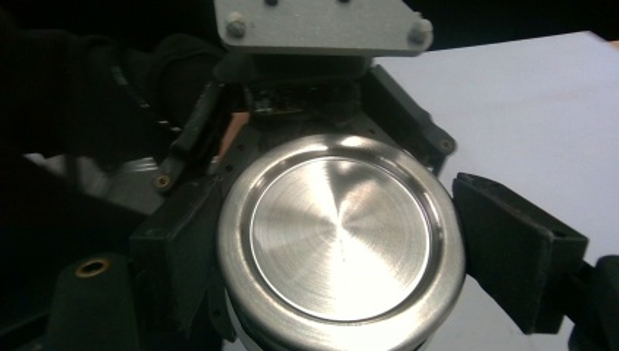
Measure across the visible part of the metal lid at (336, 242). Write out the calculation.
Real span ≈ 6.1 cm
Endpoints: (219, 242), (460, 242)
Apparent span = 460 − 219 = 241 px
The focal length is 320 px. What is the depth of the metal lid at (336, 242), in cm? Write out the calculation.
Depth = focal length × real span ÷ apparent span = 320 × 6.1 ÷ 241 = 8.1 cm
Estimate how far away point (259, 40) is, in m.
0.086
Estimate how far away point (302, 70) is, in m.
0.113
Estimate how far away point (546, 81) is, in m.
0.399
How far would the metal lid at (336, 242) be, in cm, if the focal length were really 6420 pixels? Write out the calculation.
Depth = focal length × real span ÷ apparent span = 6420 × 6.1 ÷ 241 = 162.5 cm
